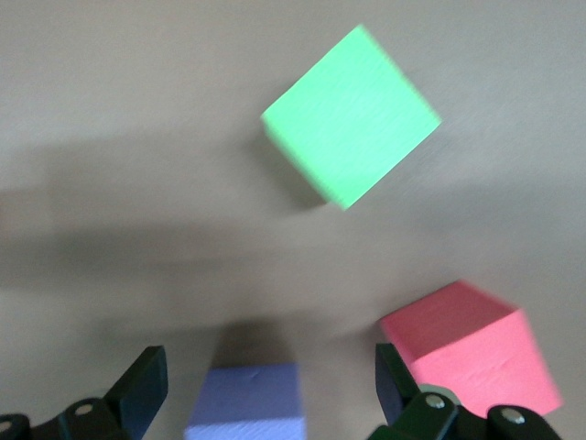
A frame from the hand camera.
- Seen from the camera, does reaching the red block at 472,352 from its right put the hand between the green block at 352,115 and the red block at 472,352?
- no
- If each object's y is its pixel distance from the top edge of the image, which is farther from zero, the green block at 352,115 or the purple block at 246,401?
- the purple block
- Which sideways direction, right or left, would not bring the gripper nearer to the red block at 472,352 as the camera sees it?
- left
- Looking through the camera, which side of the purple block at 246,401 does the green block at 352,115 sit on, left or right?
- right
